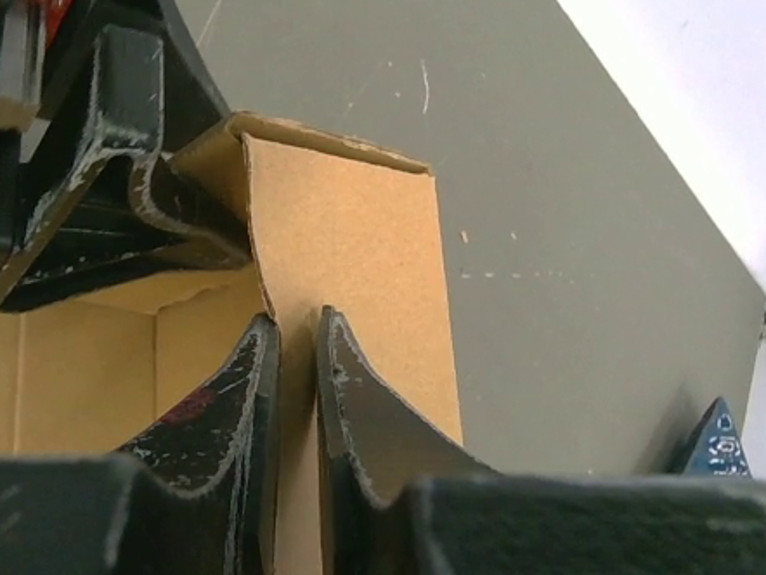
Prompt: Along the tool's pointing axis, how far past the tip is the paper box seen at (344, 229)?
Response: around 0.9 inches

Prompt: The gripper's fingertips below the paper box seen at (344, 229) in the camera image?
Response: yes

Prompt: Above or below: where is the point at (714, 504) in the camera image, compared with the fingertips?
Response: below

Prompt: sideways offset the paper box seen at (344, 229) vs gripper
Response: 0.4 inches to the right

